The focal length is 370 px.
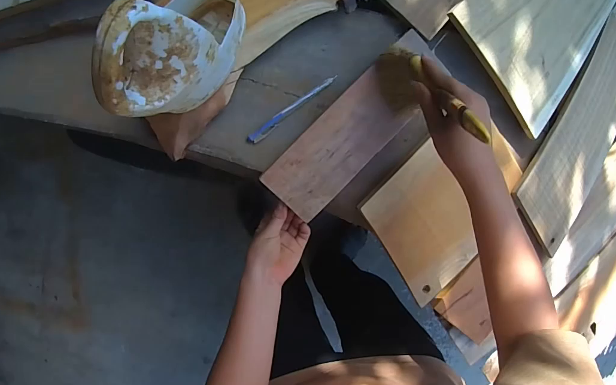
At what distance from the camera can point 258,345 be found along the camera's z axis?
0.412 meters

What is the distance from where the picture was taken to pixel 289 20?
0.404 meters

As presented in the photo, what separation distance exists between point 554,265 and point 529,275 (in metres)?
0.334

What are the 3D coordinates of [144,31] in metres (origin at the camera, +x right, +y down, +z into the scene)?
(-0.106, -0.111, 0.214)

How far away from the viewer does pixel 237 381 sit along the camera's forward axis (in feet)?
1.243

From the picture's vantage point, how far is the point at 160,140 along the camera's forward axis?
42.7 cm

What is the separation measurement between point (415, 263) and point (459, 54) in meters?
0.304

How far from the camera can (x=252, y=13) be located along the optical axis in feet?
1.301

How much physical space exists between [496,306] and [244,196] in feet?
2.927

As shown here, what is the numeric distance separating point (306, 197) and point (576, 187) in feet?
1.506

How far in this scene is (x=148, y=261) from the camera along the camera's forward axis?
1.161 metres

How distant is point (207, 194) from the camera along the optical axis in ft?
3.705

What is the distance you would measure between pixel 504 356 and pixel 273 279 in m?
0.294

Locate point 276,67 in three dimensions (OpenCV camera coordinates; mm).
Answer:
(-36, -157, 443)

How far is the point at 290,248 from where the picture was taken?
0.493 m

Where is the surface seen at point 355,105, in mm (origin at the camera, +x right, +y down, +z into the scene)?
(59, -107, 439)

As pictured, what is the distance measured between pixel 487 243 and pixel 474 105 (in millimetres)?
137

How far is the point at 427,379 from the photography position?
0.470m
